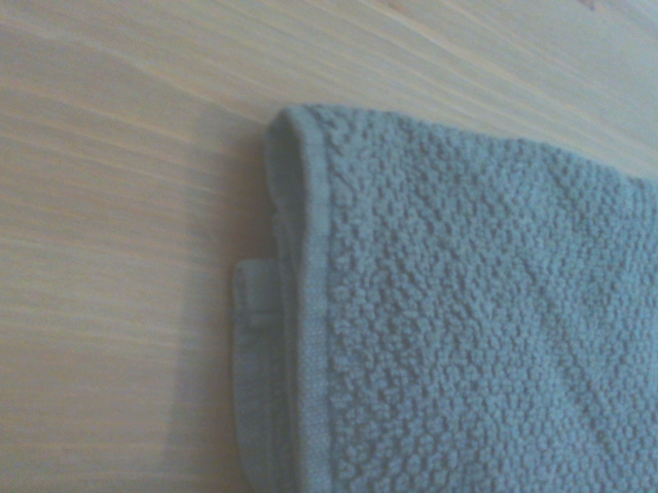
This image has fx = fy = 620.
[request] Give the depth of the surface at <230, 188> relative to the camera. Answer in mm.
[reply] About 155 mm
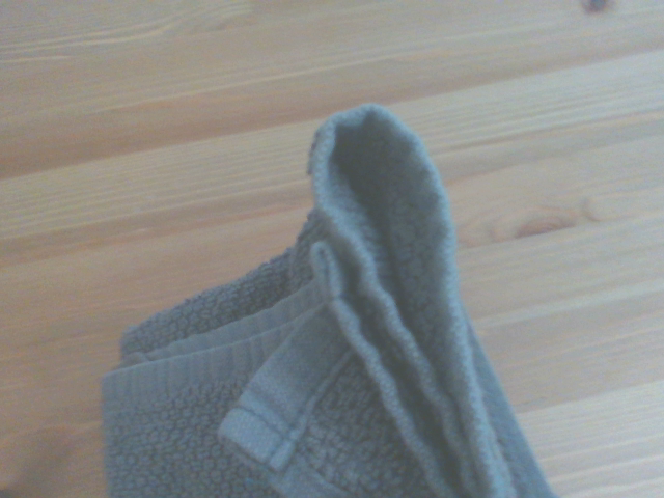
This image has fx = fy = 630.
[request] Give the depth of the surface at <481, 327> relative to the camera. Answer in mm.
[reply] About 336 mm
